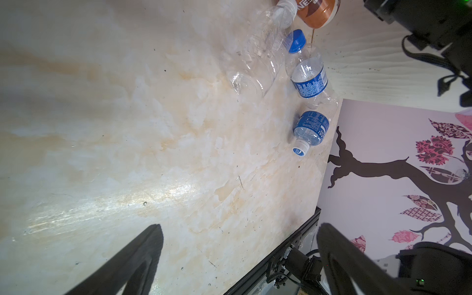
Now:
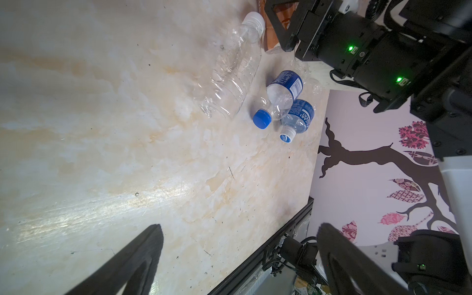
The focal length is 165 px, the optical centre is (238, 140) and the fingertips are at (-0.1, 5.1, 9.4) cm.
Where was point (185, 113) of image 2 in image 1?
[198, 121]
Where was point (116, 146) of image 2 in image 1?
[127, 154]
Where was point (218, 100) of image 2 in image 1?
[232, 107]
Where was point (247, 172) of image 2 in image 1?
[256, 181]
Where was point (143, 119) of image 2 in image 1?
[155, 126]
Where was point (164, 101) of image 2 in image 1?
[177, 108]
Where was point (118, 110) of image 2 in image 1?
[131, 117]
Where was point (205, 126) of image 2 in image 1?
[217, 134]
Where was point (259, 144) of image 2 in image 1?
[270, 153]
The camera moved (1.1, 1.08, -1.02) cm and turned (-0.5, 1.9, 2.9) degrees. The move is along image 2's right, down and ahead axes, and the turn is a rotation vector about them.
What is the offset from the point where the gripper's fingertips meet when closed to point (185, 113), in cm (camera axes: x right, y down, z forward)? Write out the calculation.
In image 1: (198, 121)
Lens distortion: small
Without the rotation = (198, 121) rotated by (0.5, -1.9, -2.9) degrees = (191, 122)
Parallax in y = 122 - 113 = 9 px, too small to triangulate
Depth ~ 21.1 cm
Right of the camera ~ -6.9 cm
Down from the camera ~ -3.2 cm
Offset = (right, down, depth) - fingertips = (-6.9, -3.2, 21.1) - (-0.1, 5.1, 9.4) = (-6.8, -8.3, 11.7) cm
Between the fingers? no
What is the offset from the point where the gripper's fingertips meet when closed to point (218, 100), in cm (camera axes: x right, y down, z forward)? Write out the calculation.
In image 1: (232, 107)
Lens distortion: small
Without the rotation = (232, 107) rotated by (0.5, -1.9, -2.9) degrees = (225, 106)
Parallax in x = 225 - 218 = 7 px, too small to triangulate
Depth ~ 24.7 cm
Right of the camera ~ -3.0 cm
Down from the camera ~ -5.6 cm
Offset = (right, down, depth) - fingertips = (-3.0, -5.6, 24.7) - (-0.1, 5.1, 9.4) = (-2.9, -10.7, 15.3) cm
Between the fingers? no
